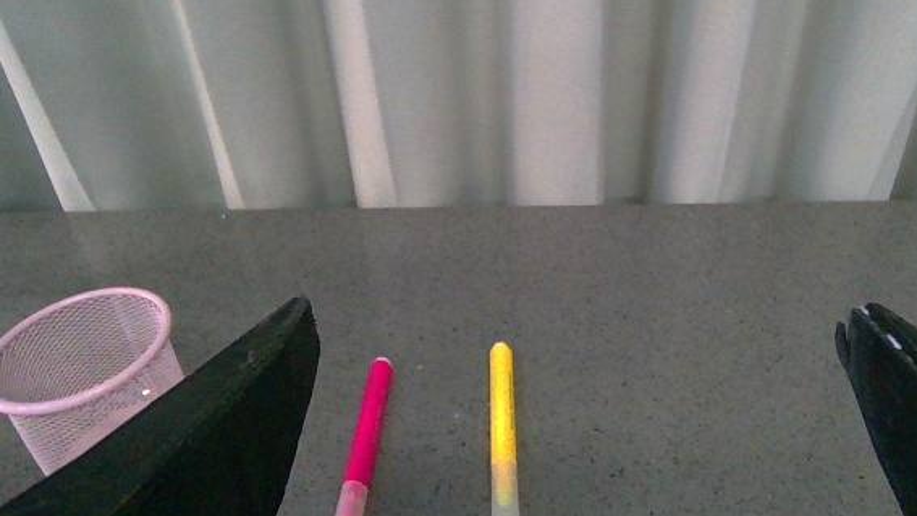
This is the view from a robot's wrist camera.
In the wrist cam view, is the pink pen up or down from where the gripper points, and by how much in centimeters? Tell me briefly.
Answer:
Estimate: 26.8 cm down.
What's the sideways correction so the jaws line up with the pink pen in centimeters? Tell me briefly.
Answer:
10.1 cm to the left, more or less.
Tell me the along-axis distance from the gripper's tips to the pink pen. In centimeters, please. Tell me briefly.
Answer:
15.7 cm in the pointing direction.
